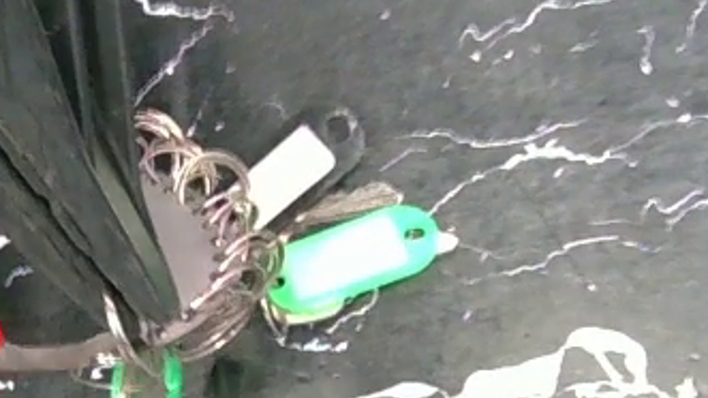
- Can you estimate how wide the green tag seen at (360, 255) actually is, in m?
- 0.019 metres
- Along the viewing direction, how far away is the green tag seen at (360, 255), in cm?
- 24.6 centimetres
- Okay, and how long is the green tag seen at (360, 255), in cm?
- 4.8 centimetres
